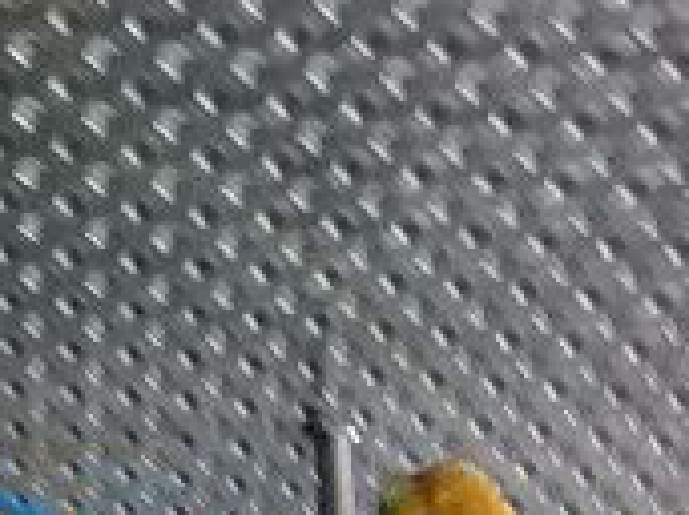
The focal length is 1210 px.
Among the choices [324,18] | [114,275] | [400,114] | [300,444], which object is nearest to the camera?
[324,18]

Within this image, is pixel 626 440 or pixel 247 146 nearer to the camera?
pixel 247 146

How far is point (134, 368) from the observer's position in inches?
15.62

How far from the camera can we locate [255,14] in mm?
318

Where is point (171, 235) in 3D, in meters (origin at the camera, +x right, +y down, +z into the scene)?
(-0.052, -0.007, 0.365)

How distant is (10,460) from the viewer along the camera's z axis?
42.4cm

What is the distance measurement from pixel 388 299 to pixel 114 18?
12.6cm

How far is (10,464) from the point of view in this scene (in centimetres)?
42.5

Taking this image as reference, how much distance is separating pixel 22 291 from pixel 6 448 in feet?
0.250

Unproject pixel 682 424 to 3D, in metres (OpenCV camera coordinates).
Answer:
(0.112, 0.056, 0.426)

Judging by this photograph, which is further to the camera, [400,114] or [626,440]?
[626,440]

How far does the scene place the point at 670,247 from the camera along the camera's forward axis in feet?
1.235

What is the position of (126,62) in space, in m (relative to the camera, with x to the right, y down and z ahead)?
(-0.058, -0.053, 0.323)

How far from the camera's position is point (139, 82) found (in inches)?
12.99

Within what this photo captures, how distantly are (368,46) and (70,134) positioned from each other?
0.086 m

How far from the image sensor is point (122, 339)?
38.8cm

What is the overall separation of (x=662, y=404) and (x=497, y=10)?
6.33 inches

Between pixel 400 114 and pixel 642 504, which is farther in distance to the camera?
pixel 642 504

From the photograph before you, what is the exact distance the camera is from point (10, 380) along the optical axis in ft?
1.306

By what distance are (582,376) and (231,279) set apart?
12.0cm

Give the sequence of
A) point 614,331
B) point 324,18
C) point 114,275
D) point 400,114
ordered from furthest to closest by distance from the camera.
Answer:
point 614,331 > point 114,275 > point 400,114 > point 324,18

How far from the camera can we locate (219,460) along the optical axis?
1.407 ft

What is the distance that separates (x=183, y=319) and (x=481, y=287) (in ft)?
0.305
